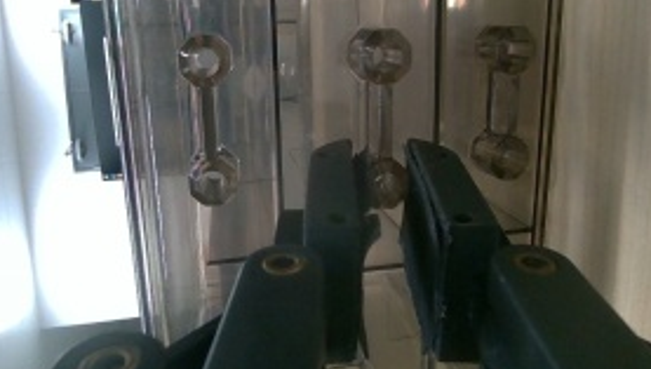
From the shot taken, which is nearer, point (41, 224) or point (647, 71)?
point (647, 71)

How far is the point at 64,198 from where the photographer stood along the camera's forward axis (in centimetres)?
355.7

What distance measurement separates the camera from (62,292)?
3700 mm

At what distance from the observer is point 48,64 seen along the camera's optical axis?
3363 mm

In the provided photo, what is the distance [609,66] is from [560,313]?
0.248ft

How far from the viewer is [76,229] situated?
11.858 ft

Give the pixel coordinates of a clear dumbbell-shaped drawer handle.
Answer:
(379,116)

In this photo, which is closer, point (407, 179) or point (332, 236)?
point (332, 236)

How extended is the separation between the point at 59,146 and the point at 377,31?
385.5cm

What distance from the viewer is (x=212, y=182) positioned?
11.0cm

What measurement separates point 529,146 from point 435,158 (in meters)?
0.05

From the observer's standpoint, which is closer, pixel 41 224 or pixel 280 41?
pixel 280 41

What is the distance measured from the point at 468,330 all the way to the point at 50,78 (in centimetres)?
386.6

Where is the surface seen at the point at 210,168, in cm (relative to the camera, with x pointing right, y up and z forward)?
(-2.5, 0.4, 11.0)

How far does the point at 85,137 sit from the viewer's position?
3493 millimetres

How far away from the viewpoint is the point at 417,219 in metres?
0.09

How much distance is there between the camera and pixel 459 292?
0.07m

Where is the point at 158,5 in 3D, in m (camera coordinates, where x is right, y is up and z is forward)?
(-0.034, 0.036, 0.101)
